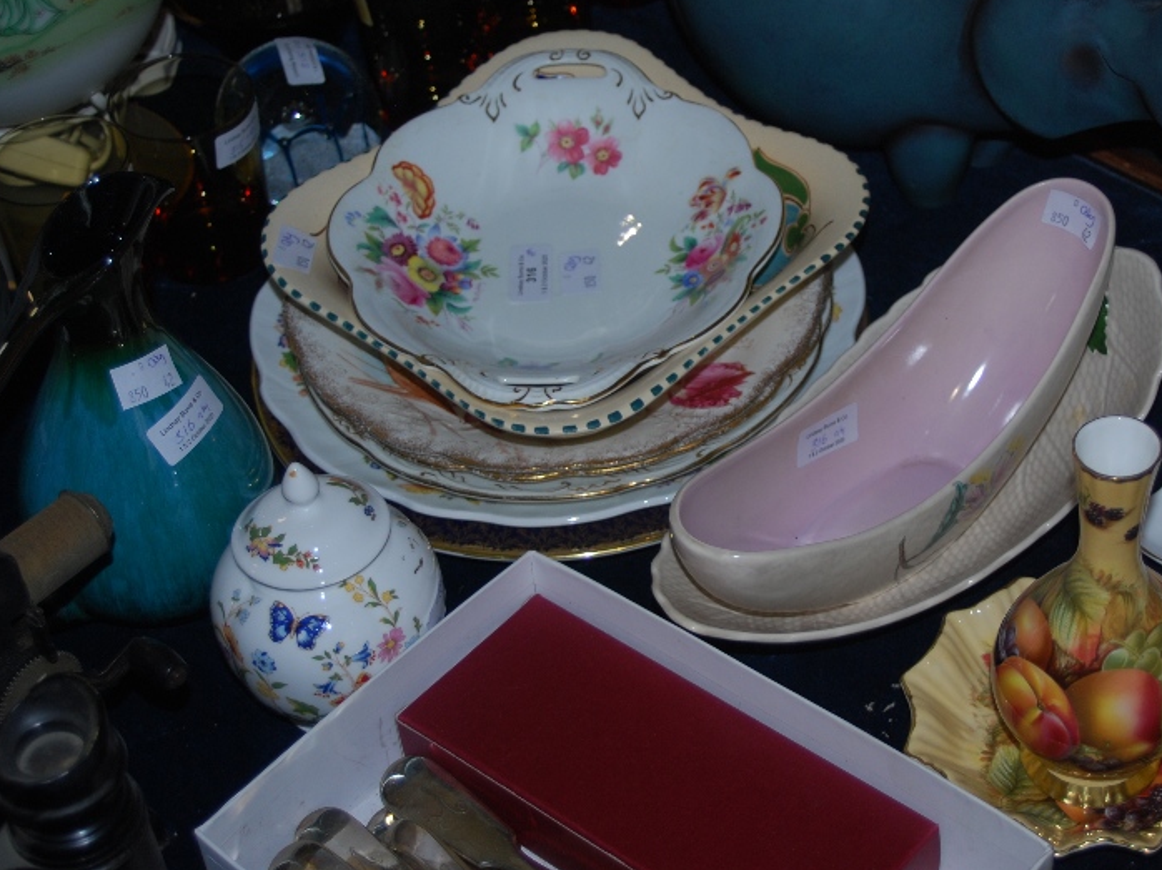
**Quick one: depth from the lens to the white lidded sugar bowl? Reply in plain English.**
The white lidded sugar bowl appears at a camera distance of 1.044 m.

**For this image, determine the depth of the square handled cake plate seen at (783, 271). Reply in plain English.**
The camera is separated from the square handled cake plate seen at (783, 271) by 1.134 m.

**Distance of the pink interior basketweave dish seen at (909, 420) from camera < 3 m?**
Yes.

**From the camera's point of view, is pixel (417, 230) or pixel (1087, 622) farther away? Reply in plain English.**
Seen from the camera, of pixel (1087, 622) and pixel (417, 230) the further one is pixel (417, 230).

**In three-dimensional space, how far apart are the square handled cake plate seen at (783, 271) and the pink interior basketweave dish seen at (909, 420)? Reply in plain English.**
Between the square handled cake plate seen at (783, 271) and the pink interior basketweave dish seen at (909, 420), the distance is 0.088 m.

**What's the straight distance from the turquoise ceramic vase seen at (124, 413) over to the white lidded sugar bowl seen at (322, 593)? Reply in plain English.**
A straight line from the turquoise ceramic vase seen at (124, 413) to the white lidded sugar bowl seen at (322, 593) would be 0.118 m long.

